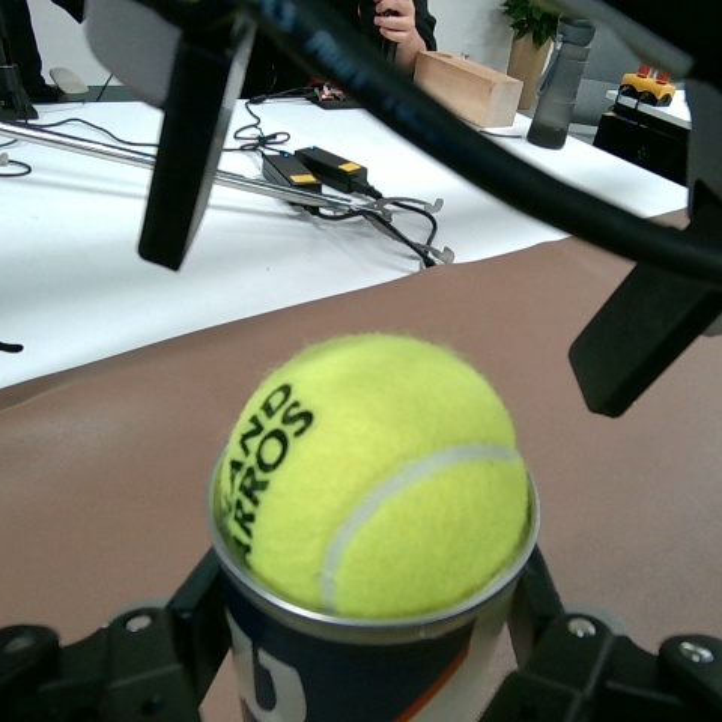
What distance lies between the tennis ball at pixel (376,473) and the tips of the gripper (cm)? Return JSON.
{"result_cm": 7.6}
